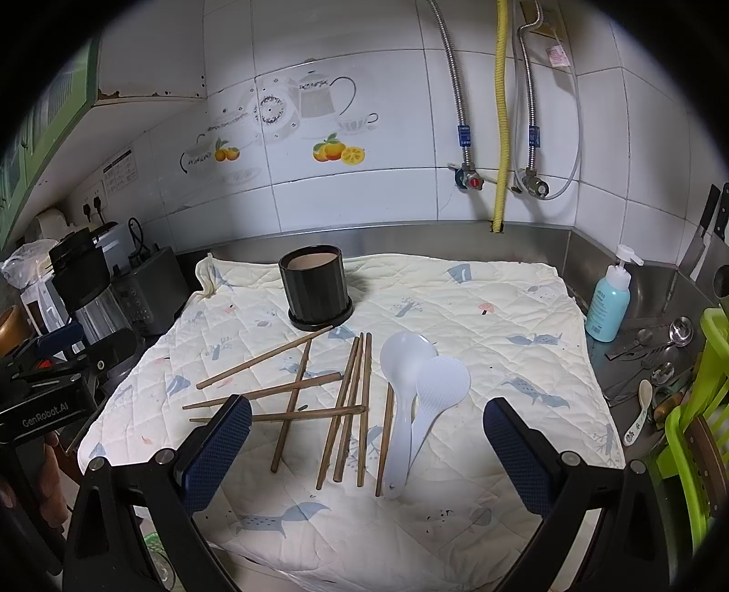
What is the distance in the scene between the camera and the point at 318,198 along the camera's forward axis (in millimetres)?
528

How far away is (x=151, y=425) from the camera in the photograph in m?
0.30

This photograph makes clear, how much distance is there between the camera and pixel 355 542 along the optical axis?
18.3 cm

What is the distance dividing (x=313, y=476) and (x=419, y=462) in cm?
10.8

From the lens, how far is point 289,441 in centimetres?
28.2

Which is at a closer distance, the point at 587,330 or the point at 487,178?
the point at 587,330

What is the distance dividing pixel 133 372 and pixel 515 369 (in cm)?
65.8

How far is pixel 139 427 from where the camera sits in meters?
0.29

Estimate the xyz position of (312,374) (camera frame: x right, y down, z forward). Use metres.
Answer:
(-0.074, 0.082, 0.373)

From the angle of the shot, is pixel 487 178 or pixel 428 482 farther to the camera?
pixel 487 178

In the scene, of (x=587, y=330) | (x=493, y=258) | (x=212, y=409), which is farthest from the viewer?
(x=493, y=258)

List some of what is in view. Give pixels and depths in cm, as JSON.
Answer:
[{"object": "quilted cloth", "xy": [500, 318], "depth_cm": 42.1}, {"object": "empty black holder", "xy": [316, 289], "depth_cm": 41.7}]

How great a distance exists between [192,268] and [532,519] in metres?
0.80

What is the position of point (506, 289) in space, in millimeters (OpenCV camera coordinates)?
(264, -47, 475)

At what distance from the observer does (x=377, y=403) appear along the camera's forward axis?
0.32 metres

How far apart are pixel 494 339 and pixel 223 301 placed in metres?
0.56

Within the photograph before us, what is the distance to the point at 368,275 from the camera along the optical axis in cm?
56.1

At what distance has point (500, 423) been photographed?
88mm
